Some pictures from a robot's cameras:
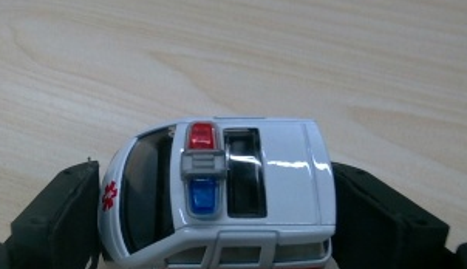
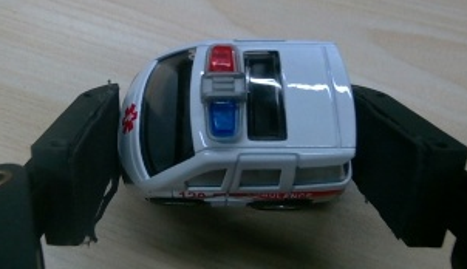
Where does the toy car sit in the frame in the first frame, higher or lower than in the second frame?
lower
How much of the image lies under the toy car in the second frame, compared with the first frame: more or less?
more
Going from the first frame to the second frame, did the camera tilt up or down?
down
